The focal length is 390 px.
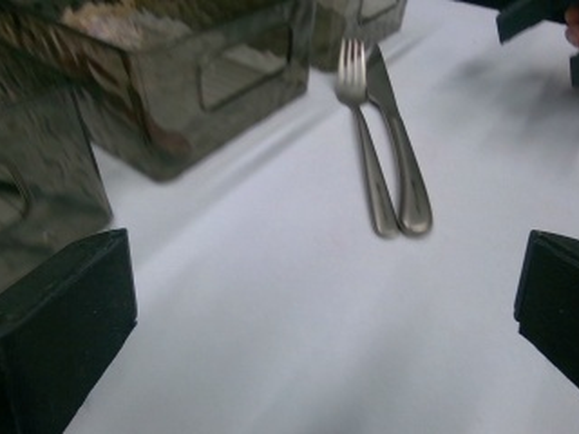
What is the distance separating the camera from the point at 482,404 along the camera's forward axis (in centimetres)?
15.1

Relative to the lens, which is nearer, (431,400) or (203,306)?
(431,400)

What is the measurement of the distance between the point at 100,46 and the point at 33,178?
71 mm

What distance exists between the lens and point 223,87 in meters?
0.226

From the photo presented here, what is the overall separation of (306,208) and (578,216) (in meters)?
0.159

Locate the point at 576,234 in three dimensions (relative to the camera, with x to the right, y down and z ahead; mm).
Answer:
(160, 10, 218)

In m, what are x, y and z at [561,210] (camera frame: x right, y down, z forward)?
(0.161, -0.004, 0.230)

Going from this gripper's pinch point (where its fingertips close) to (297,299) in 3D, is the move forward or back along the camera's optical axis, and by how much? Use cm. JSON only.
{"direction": "forward", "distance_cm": 6.5}

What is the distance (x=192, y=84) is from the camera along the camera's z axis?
205 mm

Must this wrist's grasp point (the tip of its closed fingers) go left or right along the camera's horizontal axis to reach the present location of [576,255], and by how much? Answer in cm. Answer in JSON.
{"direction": "right", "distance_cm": 4.4}

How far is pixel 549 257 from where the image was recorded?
7.7cm

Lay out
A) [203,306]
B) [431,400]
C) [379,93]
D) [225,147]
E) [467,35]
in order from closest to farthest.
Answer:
[431,400] → [203,306] → [225,147] → [379,93] → [467,35]

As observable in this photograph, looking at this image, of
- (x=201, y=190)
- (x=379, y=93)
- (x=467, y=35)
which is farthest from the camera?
(x=467, y=35)

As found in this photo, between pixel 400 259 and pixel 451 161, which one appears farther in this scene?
pixel 451 161

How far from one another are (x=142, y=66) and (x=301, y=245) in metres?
0.113

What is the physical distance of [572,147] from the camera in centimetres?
27.8

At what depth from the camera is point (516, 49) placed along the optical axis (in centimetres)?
39.2

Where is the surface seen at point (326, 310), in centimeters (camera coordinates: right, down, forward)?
(1.6, 4.2, 17.5)

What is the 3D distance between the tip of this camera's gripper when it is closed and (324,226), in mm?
97

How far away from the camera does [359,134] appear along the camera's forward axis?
0.272 meters

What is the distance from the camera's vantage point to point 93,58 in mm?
192

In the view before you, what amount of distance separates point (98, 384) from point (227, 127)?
6.20 inches

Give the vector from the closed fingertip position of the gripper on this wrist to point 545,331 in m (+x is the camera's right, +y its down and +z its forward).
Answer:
(0.042, 0.016, -0.035)

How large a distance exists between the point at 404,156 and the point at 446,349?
0.126 m

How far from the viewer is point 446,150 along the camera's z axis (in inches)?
10.45

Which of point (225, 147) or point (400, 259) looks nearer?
point (400, 259)

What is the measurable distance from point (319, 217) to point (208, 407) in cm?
10.9
